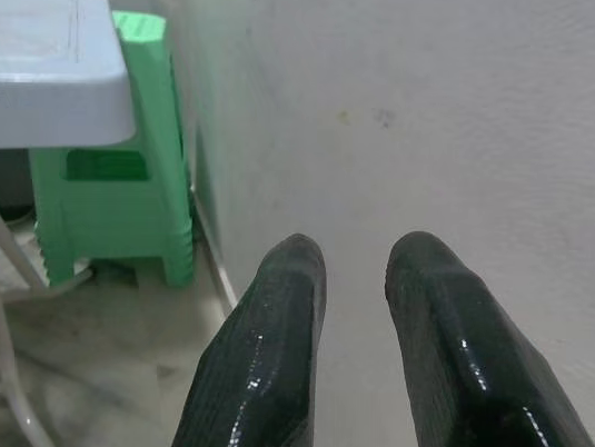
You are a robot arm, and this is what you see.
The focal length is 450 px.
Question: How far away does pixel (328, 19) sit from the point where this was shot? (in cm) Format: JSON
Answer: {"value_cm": 43.1}

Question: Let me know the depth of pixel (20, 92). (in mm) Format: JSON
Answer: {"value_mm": 259}

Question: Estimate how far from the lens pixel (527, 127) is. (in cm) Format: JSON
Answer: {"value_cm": 23.7}

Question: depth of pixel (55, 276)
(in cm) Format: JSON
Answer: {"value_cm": 104.3}

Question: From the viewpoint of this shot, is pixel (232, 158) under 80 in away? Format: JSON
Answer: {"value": true}

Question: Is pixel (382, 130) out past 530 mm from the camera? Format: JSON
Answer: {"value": false}

